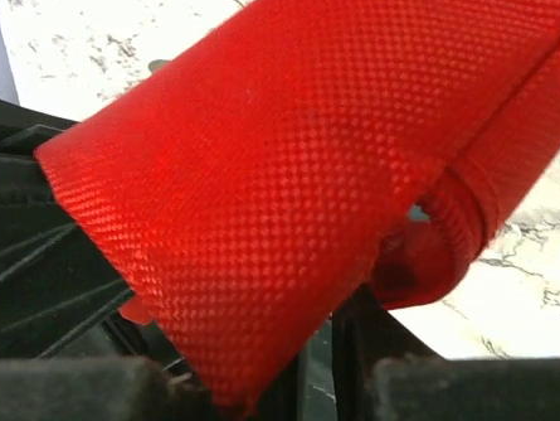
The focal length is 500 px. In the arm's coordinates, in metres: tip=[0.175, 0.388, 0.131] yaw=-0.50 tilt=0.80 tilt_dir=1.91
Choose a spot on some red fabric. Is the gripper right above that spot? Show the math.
Red fabric: pixel (423, 64)
Spot straight below the gripper: (475, 178)
Error right in the picture ~ 0.044 m (measured in the arm's xy plane; from this camera angle, the point appears left of the landing spot)
Error up in the picture ~ 0.064 m
Picture right, in the arm's axes = (cos(yaw), sin(yaw)) = (cos(-0.50), sin(-0.50)) = (0.878, -0.479)
Picture up, in the arm's axes = (-sin(yaw), cos(yaw)) = (0.479, 0.878)
Move = error right * picture right + error up * picture up = 0.044 * (0.878, -0.479) + 0.064 * (0.479, 0.878) = (0.069, 0.035) m
Goal = tip + move = (0.175, 0.388) + (0.069, 0.035) = (0.244, 0.423) m
Length of the move = sqrt(0.069**2 + 0.035**2) = 0.077 m
Lined up (within 0.02 m)? 0.077 >= 0.02, so no
